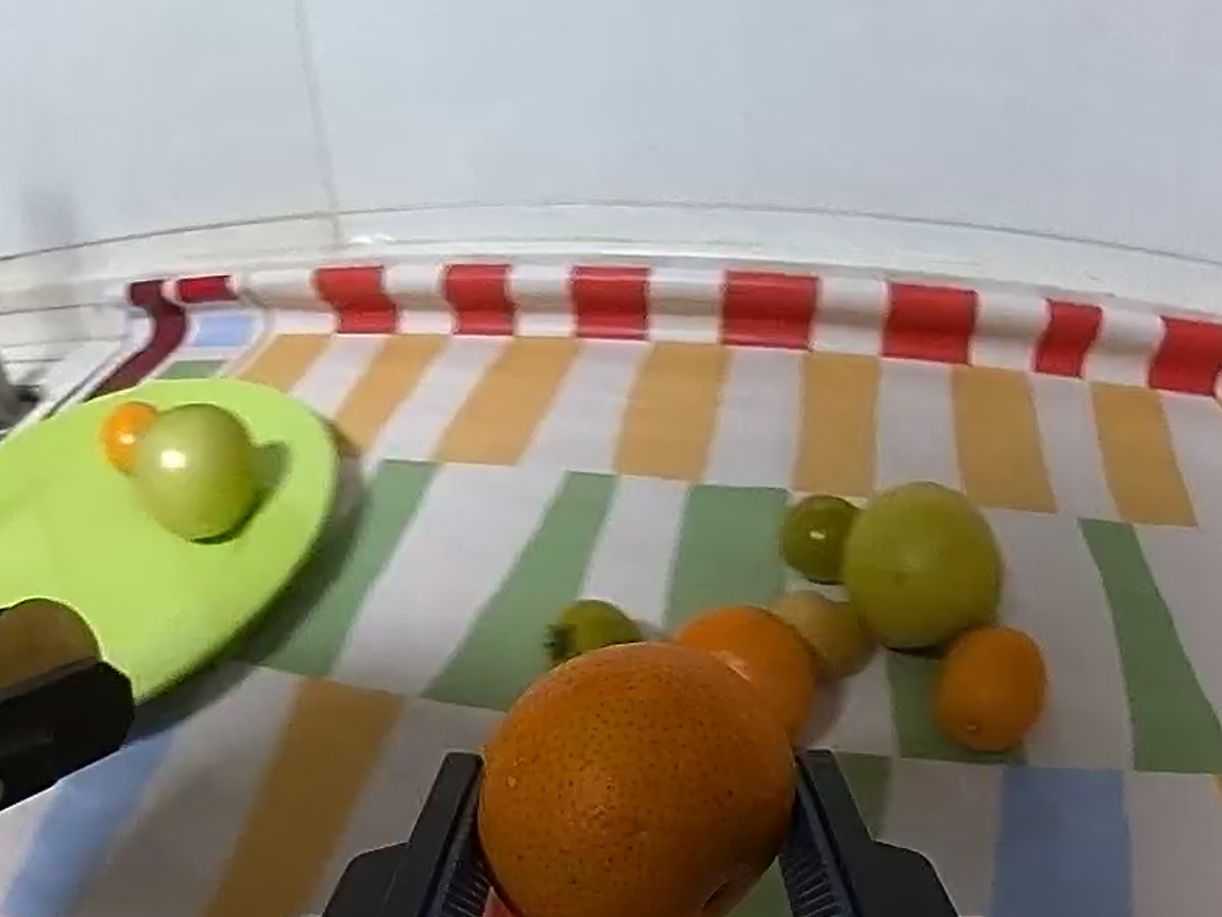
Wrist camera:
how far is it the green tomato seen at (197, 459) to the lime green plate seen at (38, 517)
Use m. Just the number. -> 0.115
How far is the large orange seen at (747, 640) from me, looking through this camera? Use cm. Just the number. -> 22.1
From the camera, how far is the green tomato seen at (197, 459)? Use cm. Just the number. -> 28.8
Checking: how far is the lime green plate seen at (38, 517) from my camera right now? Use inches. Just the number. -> 12.8
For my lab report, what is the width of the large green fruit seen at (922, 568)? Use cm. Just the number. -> 4.5
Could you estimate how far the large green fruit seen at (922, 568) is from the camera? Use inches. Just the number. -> 9.2
